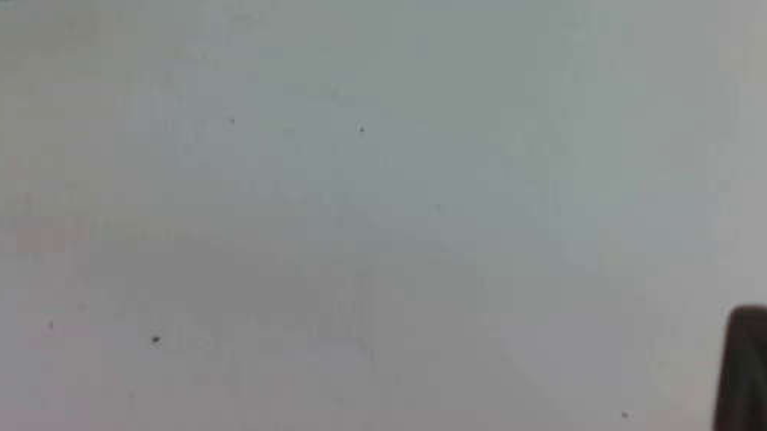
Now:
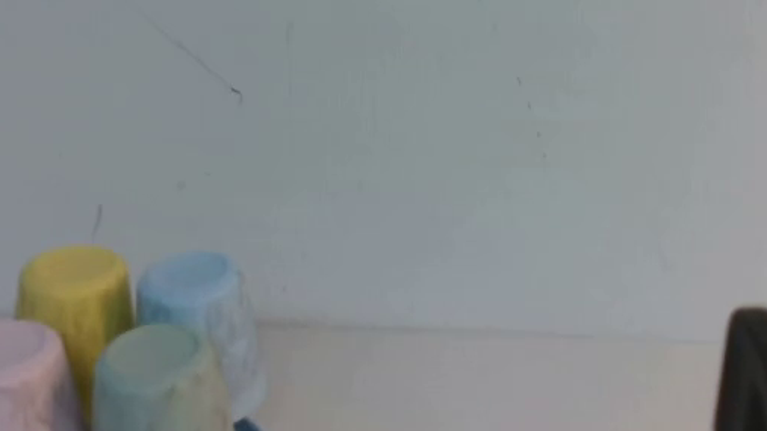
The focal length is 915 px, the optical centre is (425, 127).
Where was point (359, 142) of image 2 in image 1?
out of view
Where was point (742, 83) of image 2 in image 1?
out of view
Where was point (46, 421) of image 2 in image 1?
out of view
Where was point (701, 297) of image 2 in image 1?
out of view
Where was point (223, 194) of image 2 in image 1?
out of view
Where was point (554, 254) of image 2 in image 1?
out of view
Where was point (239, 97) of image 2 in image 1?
out of view
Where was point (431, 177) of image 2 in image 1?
out of view
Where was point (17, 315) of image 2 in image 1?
out of view
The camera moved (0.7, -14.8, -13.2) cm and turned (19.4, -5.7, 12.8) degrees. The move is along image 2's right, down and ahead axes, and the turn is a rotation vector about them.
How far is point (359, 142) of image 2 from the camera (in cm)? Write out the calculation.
Match in image 1: out of view, so can't triangulate
Depth by eye ≈ 63.2 cm
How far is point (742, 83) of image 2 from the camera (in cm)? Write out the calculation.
Match in image 1: out of view, so can't triangulate
Depth by eye ≈ 59.4 cm
